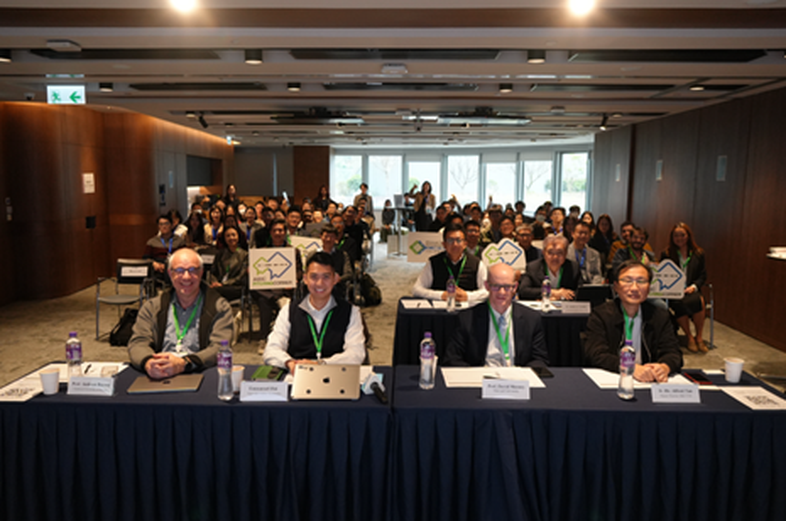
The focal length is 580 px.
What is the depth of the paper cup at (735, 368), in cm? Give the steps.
Edges: (734, 357), (734, 383)
Real size ≈ 13.7 cm
Size in the image = 383 - 357 = 26 px
Distance from the camera = focal length * real size / size in the image = 580 * 13.7 / 26 = 305.6 cm
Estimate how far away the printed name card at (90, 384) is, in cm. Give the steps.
Edges: (68, 385), (113, 386)
Real size ≈ 21.9 cm
Size in the image = sqrt((113 - 68)^2 + (386 - 385)^2) = 45 px
Distance from the camera = focal length * real size / size in the image = 580 * 21.9 / 45 = 282.3 cm
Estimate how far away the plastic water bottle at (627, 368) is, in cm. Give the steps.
Edges: (627, 344), (625, 400)
Real size ≈ 26.6 cm
Size in the image = sqrt((627 - 625)^2 + (400 - 344)^2) = 56 px
Distance from the camera = focal length * real size / size in the image = 580 * 26.6 / 56 = 275.5 cm
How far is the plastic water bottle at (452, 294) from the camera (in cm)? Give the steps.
Edges: (451, 277), (451, 312)
Real size ≈ 30.5 cm
Size in the image = 312 - 277 = 35 px
Distance from the camera = focal length * real size / size in the image = 580 * 30.5 / 35 = 505.4 cm
